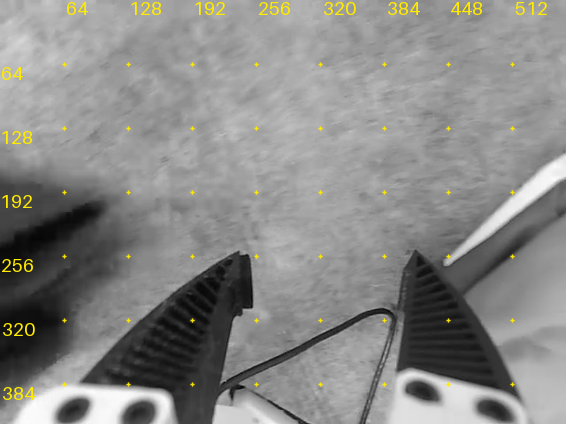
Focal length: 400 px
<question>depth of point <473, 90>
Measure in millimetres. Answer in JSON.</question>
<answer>{"value_mm": 210}</answer>
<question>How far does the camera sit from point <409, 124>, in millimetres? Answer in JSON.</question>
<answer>{"value_mm": 216}</answer>
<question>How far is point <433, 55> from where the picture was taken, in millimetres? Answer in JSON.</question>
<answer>{"value_mm": 204}</answer>
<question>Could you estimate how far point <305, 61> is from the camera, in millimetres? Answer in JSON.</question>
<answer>{"value_mm": 207}</answer>
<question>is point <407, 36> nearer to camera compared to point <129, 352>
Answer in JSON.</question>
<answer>{"value": false}</answer>
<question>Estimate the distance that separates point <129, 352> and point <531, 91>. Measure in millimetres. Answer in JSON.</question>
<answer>{"value_mm": 223}</answer>
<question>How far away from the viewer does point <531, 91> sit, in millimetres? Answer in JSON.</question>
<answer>{"value_mm": 208}</answer>
